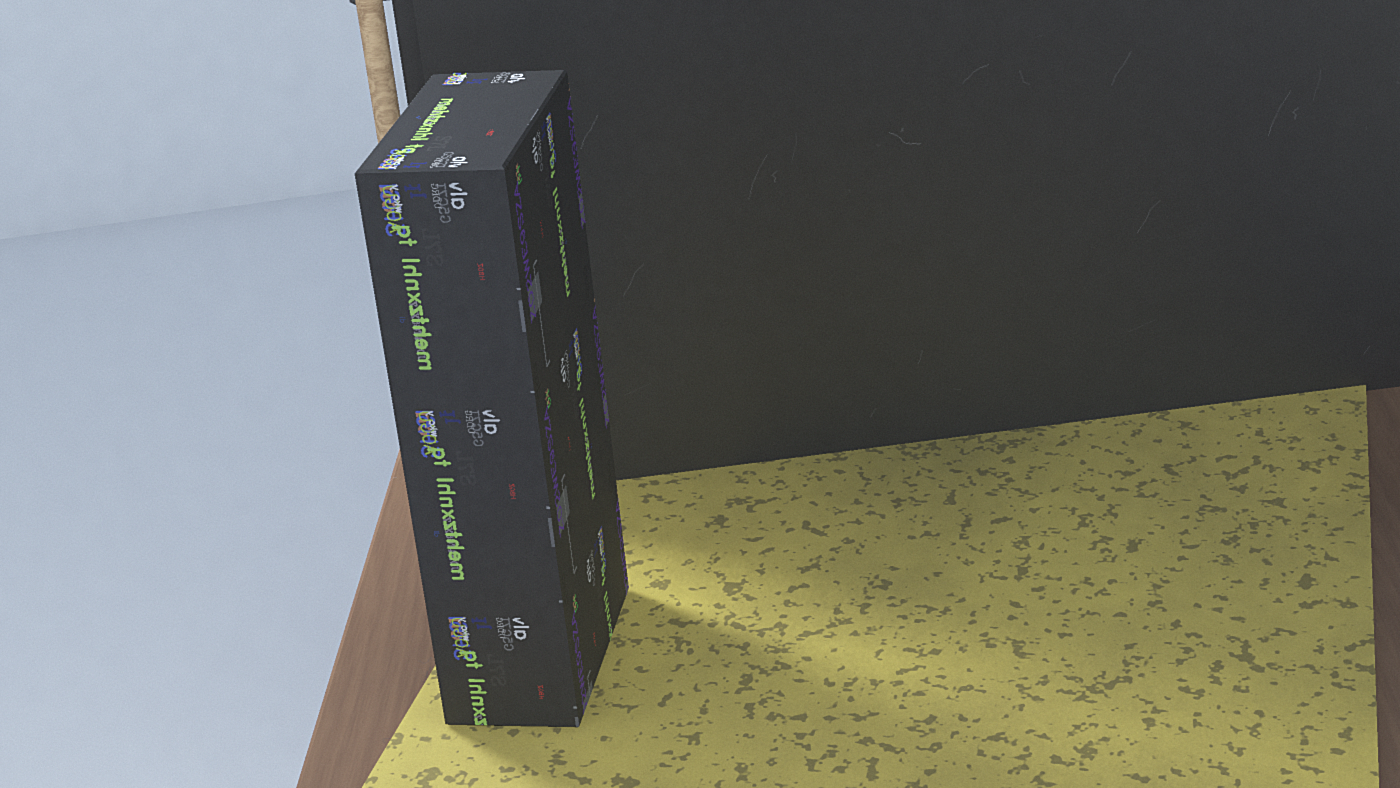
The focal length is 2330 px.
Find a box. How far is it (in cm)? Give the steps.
Location: (498, 392)
Endpoints: (455, 74), (532, 725)
Size in pixels = sqrt((532 - 455)**2 + (725 - 74)**2) = 656 px
Actual size ~ 19.5 cm
Depth = focal length * actual size / size in pixels = 2330 * 19.5 / 656 = 69.3 cm
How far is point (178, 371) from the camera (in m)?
3.248
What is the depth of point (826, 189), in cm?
79.9
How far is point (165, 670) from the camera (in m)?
2.543
